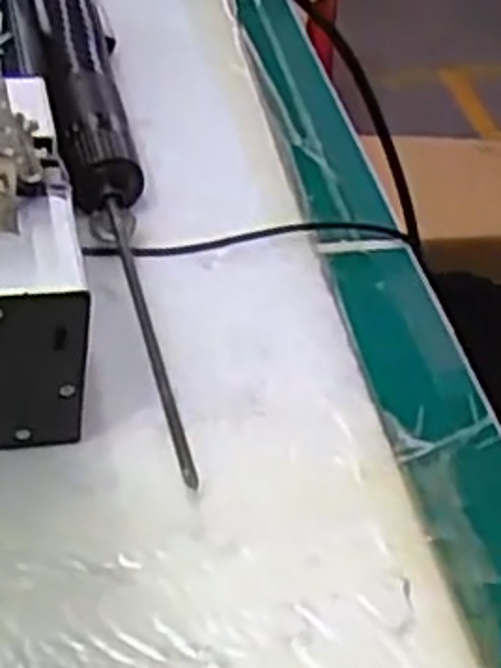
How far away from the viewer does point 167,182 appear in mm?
519

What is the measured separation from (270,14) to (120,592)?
0.385 m

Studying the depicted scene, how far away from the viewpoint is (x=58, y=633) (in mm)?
355

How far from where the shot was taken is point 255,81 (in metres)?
0.589

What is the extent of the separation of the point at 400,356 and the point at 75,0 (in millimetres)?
239

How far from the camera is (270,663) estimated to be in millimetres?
358

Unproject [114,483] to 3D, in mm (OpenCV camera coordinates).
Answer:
(-47, 52, 398)

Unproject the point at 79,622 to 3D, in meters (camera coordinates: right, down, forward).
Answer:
(-0.054, 0.091, 0.359)

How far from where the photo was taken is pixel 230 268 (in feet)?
1.580

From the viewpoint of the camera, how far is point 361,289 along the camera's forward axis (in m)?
0.500

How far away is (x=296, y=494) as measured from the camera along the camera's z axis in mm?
404

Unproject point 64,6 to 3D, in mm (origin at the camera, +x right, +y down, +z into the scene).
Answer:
(-91, -160, 556)

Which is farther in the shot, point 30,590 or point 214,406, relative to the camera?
point 214,406

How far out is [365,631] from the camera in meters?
0.370

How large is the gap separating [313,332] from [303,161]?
0.124 metres

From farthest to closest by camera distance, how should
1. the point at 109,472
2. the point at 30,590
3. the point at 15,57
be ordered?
the point at 15,57, the point at 109,472, the point at 30,590

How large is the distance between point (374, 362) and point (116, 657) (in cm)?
17.2

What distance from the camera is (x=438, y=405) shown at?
457mm

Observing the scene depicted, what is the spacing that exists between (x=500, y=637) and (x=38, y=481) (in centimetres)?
16.3

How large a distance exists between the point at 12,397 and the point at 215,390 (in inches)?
3.30

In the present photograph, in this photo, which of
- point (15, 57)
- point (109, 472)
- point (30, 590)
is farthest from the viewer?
point (15, 57)

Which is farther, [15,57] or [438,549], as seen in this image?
[15,57]
